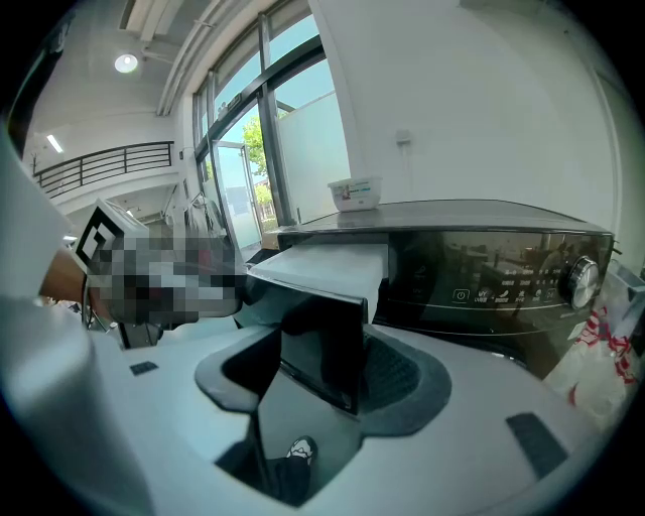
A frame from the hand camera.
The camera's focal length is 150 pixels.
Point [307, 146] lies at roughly four feet from the camera.
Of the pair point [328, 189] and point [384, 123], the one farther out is point [328, 189].
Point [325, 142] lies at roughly four feet from the camera.
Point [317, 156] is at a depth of four feet.
